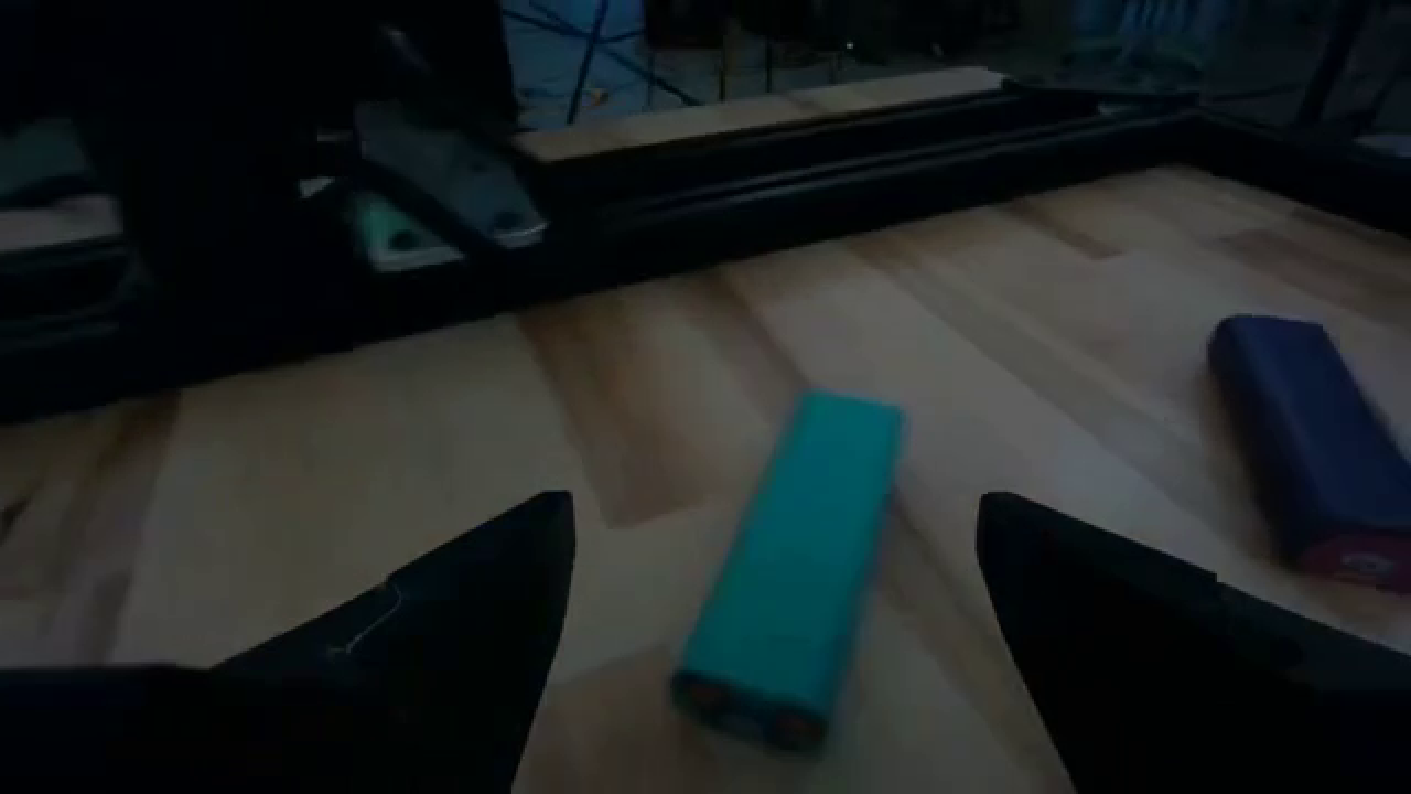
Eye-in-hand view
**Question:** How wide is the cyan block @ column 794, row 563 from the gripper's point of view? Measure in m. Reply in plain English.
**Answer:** I'd say 0.024 meters.

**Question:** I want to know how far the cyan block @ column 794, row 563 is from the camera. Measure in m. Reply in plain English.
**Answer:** Close to 0.125 meters.

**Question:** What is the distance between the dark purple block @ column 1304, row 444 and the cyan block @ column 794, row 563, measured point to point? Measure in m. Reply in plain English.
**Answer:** Around 0.111 meters.

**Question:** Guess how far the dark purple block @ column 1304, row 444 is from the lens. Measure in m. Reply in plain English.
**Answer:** 0.146 meters from the camera.

